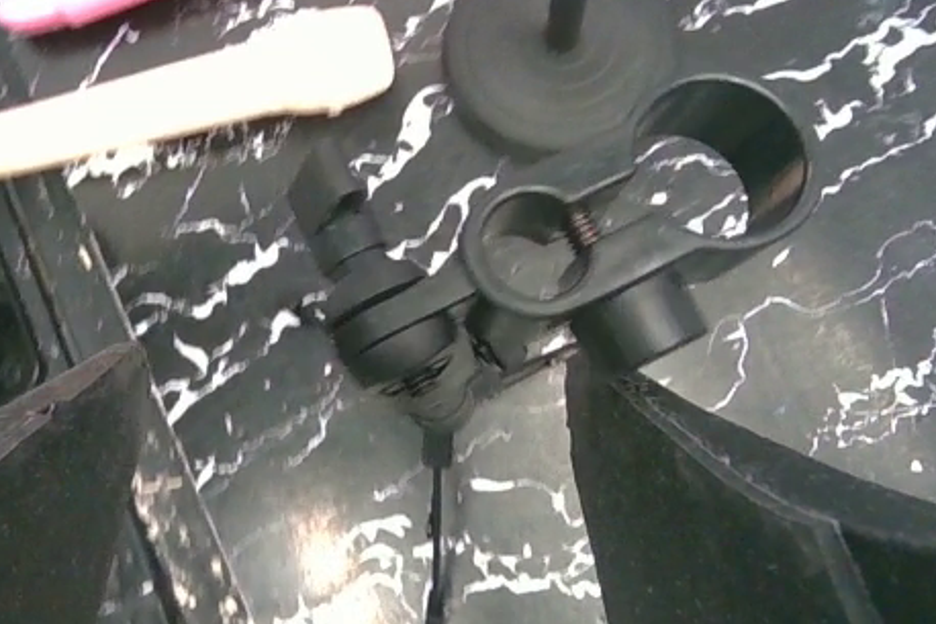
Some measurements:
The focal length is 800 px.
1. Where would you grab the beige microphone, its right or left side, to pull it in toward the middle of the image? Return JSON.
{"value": "right"}
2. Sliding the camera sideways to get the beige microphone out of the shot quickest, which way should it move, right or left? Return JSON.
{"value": "right"}
